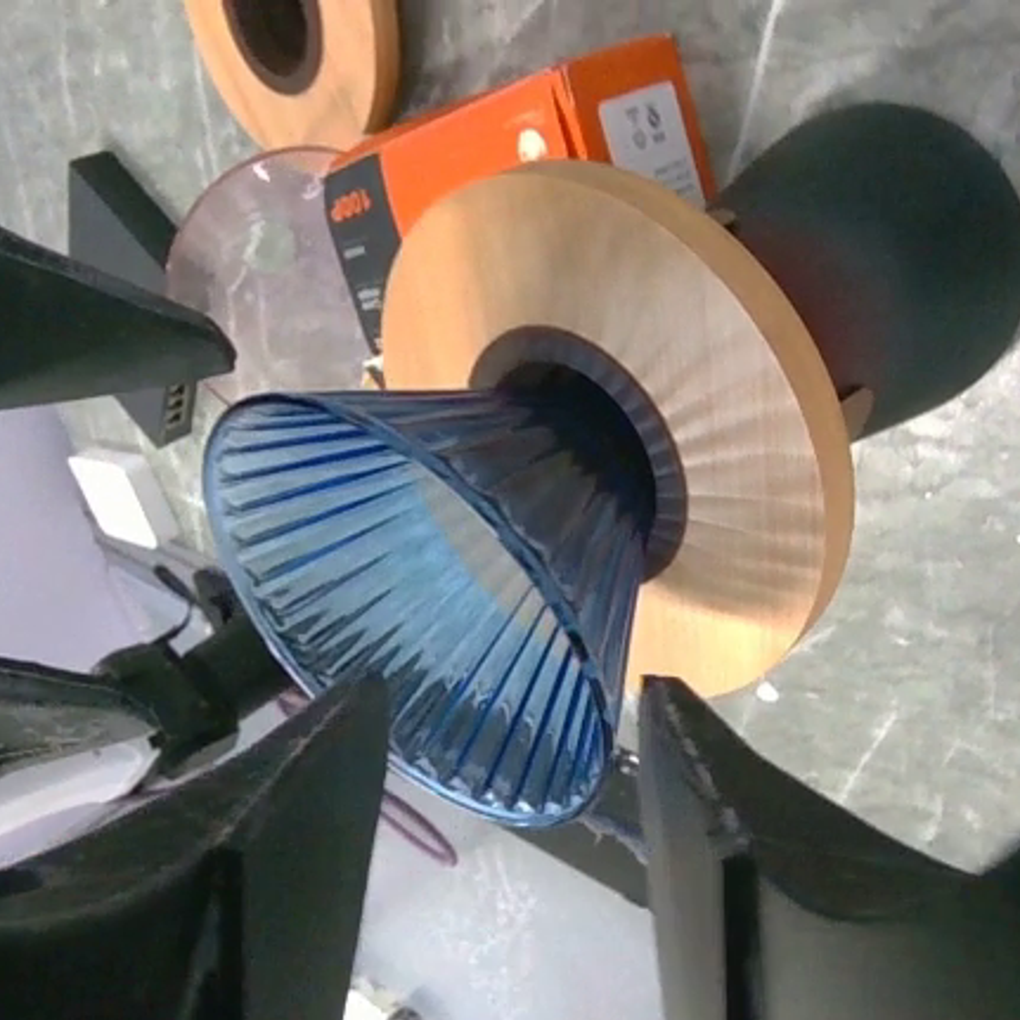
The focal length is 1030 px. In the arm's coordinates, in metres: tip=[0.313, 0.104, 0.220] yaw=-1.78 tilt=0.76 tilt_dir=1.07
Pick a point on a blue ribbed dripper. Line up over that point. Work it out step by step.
Blue ribbed dripper: at (434, 519)
Where the gripper would land: (599, 626)
Gap right in the image ~ -0.070 m
Gap up in the image ~ -0.029 m, ignoring height (the point only appears above the landing spot because of the viewpoint)
Image right, in the arm's axes = (cos(yaw), sin(yaw)) = (cos(-1.78), sin(-1.78)) = (-0.208, -0.978)
Image up, in the arm's axes = (-sin(yaw), cos(yaw)) = (0.978, -0.208)
Move = gap right * image right + gap up * image up = -0.070 * (-0.208, -0.978) + (-0.029) * (0.978, -0.208) = (-0.014, 0.074) m
New position = tip + move = (0.313, 0.104) + (-0.014, 0.074) = (0.299, 0.178) m
Distance to move = sqrt((-0.014)**2 + 0.074**2) = 0.075 m
Lined up already (within 0.02 m)? 0.075 >= 0.02, so no
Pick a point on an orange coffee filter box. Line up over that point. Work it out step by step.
Orange coffee filter box: at (607, 107)
Where the gripper would land: (599, 626)
Gap right in the image ~ -0.123 m
Gap up in the image ~ 0.026 m
Image right, in the arm's axes = (cos(yaw), sin(yaw)) = (cos(-1.78), sin(-1.78)) = (-0.208, -0.978)
Image up, in the arm's axes = (-sin(yaw), cos(yaw)) = (0.978, -0.208)
Move = gap right * image right + gap up * image up = -0.123 * (-0.208, -0.978) + 0.026 * (0.978, -0.208) = (0.051, 0.115) m
New position = tip + move = (0.313, 0.104) + (0.051, 0.115) = (0.364, 0.219) m
Distance to move = sqrt(0.051**2 + 0.115**2) = 0.126 m
Lined up already (within 0.02 m)? 0.126 >= 0.02, so no
